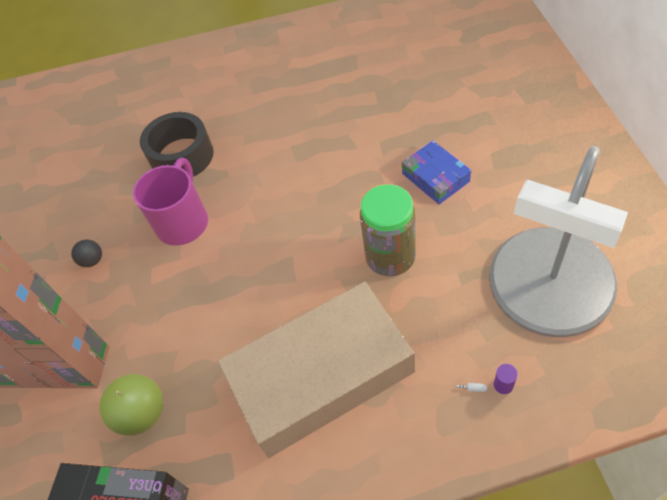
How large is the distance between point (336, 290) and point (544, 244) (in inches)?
11.34

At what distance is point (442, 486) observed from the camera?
0.71 metres

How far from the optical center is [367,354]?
741 mm

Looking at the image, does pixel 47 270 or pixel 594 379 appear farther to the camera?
pixel 47 270

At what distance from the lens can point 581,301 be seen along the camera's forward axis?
2.591ft

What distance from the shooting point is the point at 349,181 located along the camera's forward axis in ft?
3.16

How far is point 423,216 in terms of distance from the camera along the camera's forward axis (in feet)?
2.99

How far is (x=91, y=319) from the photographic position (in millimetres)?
882

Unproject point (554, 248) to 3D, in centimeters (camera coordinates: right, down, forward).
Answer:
(29.8, -0.2, 83.6)

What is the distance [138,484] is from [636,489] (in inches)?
42.18

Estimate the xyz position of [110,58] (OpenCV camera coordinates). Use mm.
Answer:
(-403, -349, 1183)

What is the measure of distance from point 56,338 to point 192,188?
26.5 centimetres

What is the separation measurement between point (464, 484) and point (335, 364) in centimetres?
19.7

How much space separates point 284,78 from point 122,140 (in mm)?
287

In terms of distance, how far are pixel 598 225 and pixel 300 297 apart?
44.3 centimetres

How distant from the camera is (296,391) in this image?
72.8cm

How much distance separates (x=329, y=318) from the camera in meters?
0.77

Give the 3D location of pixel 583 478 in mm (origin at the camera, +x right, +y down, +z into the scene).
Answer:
(589, 541, 1461)

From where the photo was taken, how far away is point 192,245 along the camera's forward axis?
931 millimetres
